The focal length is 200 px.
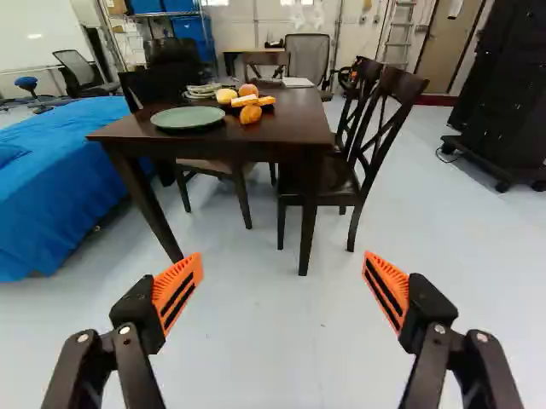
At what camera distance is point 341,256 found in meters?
1.163

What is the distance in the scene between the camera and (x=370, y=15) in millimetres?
3607

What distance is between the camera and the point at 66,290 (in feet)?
3.242

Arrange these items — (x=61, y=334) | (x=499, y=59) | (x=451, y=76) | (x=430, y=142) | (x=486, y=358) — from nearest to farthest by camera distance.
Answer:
1. (x=486, y=358)
2. (x=61, y=334)
3. (x=499, y=59)
4. (x=430, y=142)
5. (x=451, y=76)

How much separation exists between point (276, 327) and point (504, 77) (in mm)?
2546

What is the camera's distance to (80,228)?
1.135 m

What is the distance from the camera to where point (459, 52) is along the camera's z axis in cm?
390.8

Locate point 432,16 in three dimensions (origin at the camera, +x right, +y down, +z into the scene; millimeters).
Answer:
(2803, -3647, 3604)

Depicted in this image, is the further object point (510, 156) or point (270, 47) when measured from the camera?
point (270, 47)

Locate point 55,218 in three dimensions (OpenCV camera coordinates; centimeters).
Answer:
(-112.6, 2.6, 99.1)

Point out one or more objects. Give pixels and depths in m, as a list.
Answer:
- blue bed (59,188): 0.984 m
- chair (403,82): 0.699 m
- empty green plate (188,118): 0.771 m
- croissant (250,115): 0.731 m
- desk (291,128): 0.701 m

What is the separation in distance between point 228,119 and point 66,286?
117.1 centimetres

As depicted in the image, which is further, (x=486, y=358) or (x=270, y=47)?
(x=270, y=47)

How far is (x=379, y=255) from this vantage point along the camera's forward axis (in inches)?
46.18

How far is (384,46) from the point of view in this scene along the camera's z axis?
12.619 ft

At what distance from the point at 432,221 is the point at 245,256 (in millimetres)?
1274

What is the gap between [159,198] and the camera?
1580 millimetres

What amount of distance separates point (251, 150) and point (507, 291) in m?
1.425
